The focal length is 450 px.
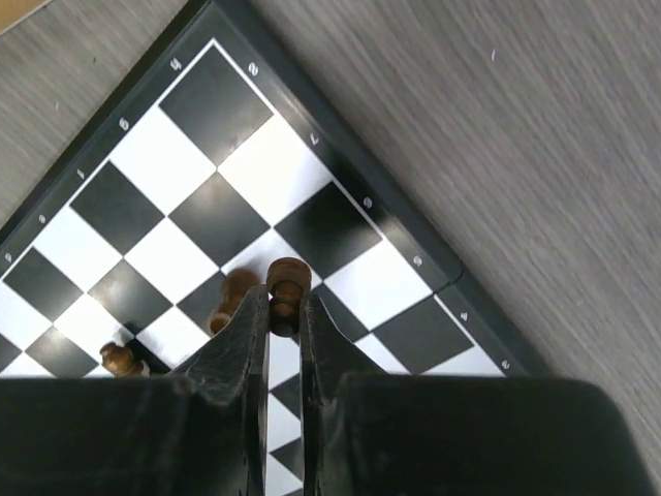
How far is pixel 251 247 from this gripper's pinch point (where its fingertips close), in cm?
4.4

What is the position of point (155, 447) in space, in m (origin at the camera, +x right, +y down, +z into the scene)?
(-0.012, 0.014, 0.030)

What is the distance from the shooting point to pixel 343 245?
0.181 metres

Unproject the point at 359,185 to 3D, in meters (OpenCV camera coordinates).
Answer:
(0.011, -0.023, 0.170)

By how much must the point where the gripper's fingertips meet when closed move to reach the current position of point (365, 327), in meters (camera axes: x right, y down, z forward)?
(0.030, 0.017, 0.050)

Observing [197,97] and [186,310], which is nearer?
[197,97]

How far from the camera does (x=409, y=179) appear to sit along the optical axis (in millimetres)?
183

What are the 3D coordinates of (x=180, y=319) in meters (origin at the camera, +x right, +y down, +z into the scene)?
(-0.071, 0.034, 0.206)

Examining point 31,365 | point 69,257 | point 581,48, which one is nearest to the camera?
point 581,48

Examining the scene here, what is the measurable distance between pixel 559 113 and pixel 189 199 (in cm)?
14.3

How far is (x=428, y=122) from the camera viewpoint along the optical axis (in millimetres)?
173

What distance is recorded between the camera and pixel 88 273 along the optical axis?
19.8cm

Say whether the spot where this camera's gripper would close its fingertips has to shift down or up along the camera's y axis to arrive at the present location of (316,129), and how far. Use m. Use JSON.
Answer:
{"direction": "up", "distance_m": 0.060}

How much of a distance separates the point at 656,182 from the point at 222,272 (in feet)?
0.569

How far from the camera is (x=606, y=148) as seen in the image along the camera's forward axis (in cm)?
17.2

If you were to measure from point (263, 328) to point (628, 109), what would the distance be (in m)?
0.151

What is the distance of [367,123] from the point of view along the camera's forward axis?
0.175 m

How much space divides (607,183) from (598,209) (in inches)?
0.42

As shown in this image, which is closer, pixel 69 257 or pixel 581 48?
pixel 581 48

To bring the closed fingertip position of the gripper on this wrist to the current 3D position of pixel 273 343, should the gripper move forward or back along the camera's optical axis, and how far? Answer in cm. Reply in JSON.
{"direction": "back", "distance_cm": 5.4}

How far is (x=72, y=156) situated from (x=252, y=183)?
2.93 inches

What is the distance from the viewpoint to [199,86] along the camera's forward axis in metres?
0.157

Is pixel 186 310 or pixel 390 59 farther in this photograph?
pixel 186 310

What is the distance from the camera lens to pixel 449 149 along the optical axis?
0.580 feet

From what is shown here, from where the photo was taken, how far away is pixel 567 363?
0.218 metres

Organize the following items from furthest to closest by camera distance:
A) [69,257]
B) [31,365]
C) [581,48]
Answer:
1. [31,365]
2. [69,257]
3. [581,48]

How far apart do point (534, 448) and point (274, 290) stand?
0.110 meters
